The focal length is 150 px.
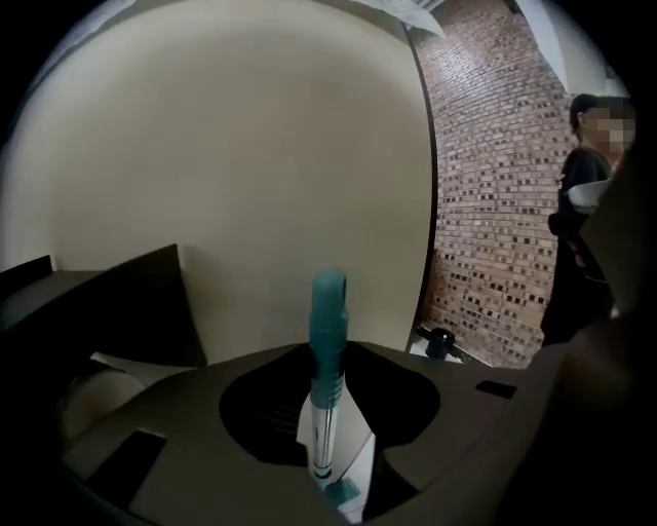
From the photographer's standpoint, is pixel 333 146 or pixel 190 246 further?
pixel 333 146

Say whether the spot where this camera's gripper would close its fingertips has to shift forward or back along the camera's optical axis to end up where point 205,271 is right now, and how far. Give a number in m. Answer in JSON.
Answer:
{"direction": "back", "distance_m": 0.028}

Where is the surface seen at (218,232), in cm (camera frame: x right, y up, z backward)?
(-6.7, 1.9, -8.2)

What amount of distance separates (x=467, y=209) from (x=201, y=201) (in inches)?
73.03

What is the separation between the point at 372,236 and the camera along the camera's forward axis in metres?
0.121

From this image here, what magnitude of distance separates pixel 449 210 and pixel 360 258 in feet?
5.965

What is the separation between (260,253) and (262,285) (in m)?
0.021

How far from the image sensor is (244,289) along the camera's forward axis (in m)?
0.093

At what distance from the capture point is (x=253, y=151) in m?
0.080

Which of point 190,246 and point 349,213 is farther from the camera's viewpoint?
point 349,213

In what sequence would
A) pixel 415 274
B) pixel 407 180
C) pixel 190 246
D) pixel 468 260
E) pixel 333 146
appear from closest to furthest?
pixel 190 246
pixel 333 146
pixel 407 180
pixel 415 274
pixel 468 260

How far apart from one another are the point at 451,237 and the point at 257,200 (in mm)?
1816

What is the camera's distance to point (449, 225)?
135.4 cm

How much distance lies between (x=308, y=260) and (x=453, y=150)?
212.2cm

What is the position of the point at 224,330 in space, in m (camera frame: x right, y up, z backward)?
(-0.073, -0.047, -0.091)

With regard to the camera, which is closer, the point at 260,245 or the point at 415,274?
the point at 260,245

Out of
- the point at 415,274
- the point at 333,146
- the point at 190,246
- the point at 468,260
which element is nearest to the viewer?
the point at 190,246

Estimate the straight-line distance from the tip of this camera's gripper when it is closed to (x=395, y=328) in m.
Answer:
0.081

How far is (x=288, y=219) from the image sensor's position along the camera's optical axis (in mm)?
96

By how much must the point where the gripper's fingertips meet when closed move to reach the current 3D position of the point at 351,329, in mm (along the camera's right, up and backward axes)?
(12, -6, -21)

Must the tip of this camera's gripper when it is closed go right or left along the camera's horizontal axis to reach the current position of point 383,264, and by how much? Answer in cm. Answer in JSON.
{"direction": "right", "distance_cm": 3.9}

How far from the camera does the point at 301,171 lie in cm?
9.3

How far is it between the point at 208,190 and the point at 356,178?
10.1 cm

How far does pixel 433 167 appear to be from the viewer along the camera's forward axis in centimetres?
13.9

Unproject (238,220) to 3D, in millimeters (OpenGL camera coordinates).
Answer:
(-55, 26, -85)

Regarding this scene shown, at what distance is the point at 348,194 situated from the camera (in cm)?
10.8

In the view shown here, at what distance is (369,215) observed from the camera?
11.7 centimetres
